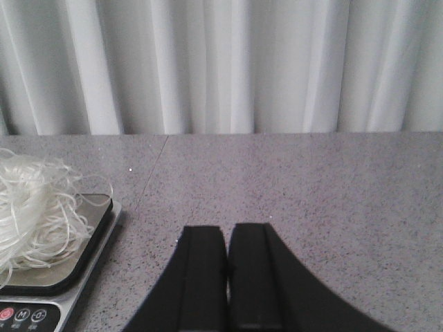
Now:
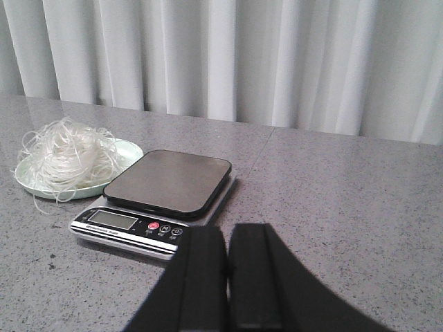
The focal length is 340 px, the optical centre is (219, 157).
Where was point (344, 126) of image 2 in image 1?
[238, 125]
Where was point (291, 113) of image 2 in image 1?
[183, 117]
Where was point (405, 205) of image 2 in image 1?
[304, 209]
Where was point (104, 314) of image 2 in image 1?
out of view
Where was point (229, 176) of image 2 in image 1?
[112, 213]
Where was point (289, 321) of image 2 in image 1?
on the gripper
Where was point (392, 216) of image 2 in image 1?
[293, 226]
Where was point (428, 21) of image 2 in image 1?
[301, 10]
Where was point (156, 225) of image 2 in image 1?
[10, 312]
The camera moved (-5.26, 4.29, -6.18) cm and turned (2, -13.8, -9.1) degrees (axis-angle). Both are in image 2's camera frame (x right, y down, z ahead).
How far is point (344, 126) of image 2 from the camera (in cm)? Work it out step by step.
Same point in image 1: (238, 125)
Lens distortion: small
Corrected for the turn = (238, 125) rotated by (-2, 13.8, 9.1) degrees = (327, 146)
Shift in y = 146 − 126 = 20 px
Pixels from centre = 146 − 157 = -11 px
Depth = (focal length × move down − pixels from centre × move ahead) ÷ shift = (340 × 4.29 − (-11) × (-6.18)) ÷ 20 = (1458.6 − 67.98) ÷ 20 = 1390.62 ÷ 20 = 69.5 cm
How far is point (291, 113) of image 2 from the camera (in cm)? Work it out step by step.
Same point in image 1: (183, 117)
Lens distortion: small
Corrected for the turn = (183, 117) rotated by (-2, 13.8, 9.1) degrees = (271, 130)
Shift in x = 271 − 291 = -20 px
Pixels from centre = 271 − 219 = 52 px
Depth = (focal length × move right − pixels from centre × move ahead) ÷ shift = (340 × (-5.26) − 52 × (-6.18)) ÷ (-20) = (-1788.4 − (-321.36)) ÷ (-20) = -1467.04 ÷ (-20) = 73.4 cm
